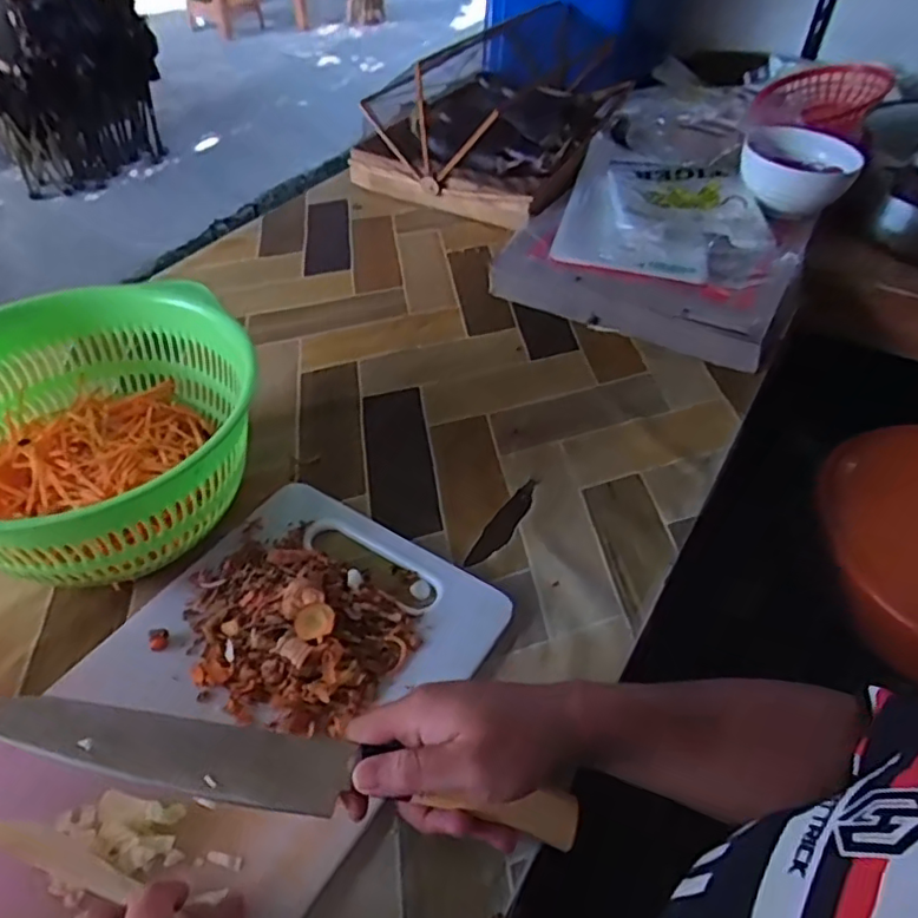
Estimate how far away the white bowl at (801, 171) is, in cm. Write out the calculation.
Edges: (739, 164), (864, 164)
True size: about 14.2 cm
Size in the image = 864 - 739 = 125 px
Focal length: about 690 px
Distance from the camera = focal length * true size / size in the image = 690 * 14.2 / 125 = 78.4 cm
